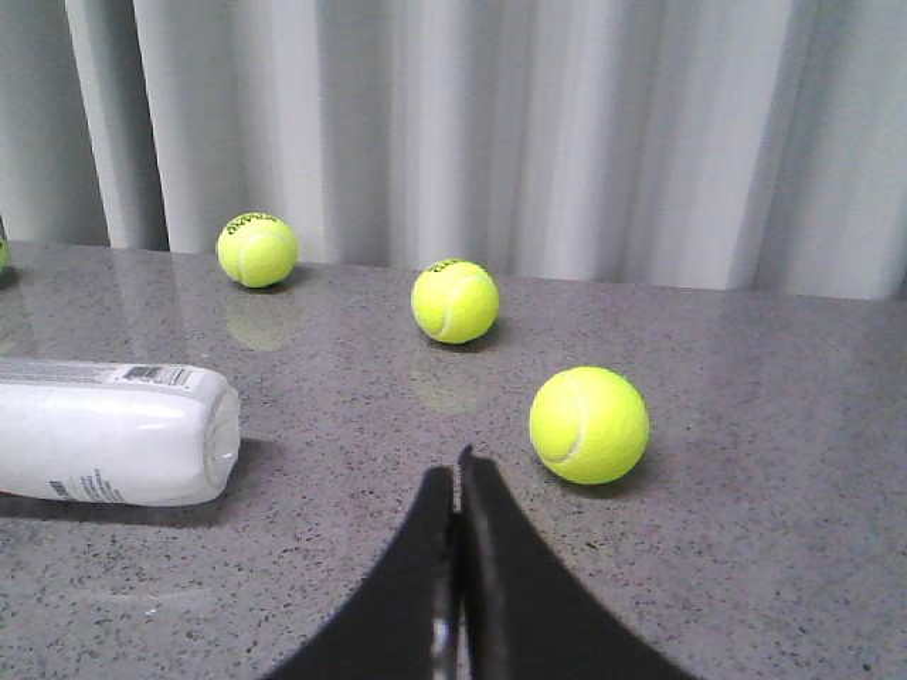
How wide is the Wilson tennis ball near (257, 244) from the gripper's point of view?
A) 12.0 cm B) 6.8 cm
B
